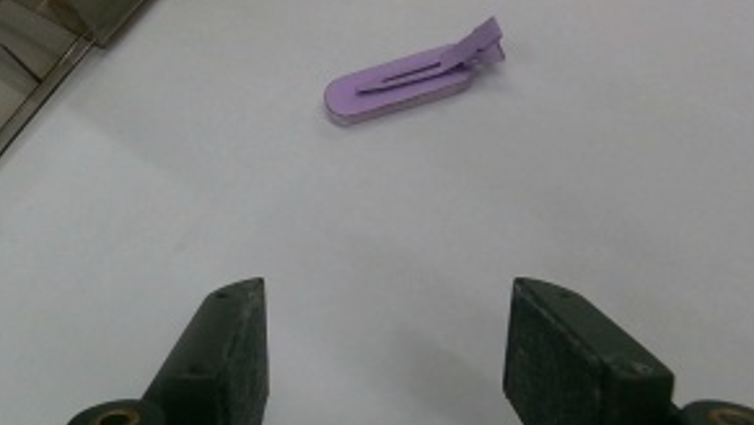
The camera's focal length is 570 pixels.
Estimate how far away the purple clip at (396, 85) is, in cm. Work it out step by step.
Physical size ≈ 5.0 cm
Endpoints: (331, 111), (498, 46)
Apparent size = √((498 − 331)² + (111 − 46)²) = 179 px
Depth = focal length × physical size / apparent size = 570 × 5.0 / 179 = 15.9 cm
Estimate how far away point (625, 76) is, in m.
0.159
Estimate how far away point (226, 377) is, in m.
0.071
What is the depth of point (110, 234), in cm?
16.7
